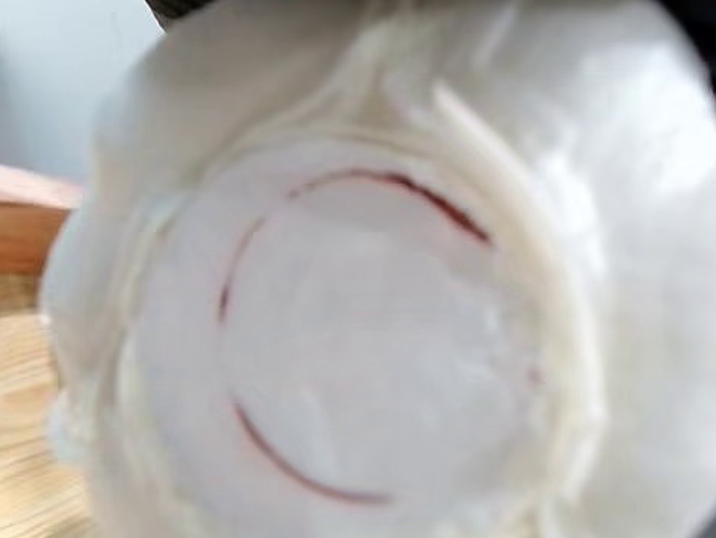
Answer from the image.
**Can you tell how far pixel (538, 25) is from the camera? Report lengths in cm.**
Approximately 6.7 centimeters

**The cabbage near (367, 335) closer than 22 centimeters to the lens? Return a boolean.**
True

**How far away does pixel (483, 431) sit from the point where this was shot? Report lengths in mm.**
Approximately 103 millimeters

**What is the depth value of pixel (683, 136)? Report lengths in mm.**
Approximately 78 millimeters

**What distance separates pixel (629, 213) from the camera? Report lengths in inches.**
Approximately 3.6 inches

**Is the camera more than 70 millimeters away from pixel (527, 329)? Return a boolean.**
True

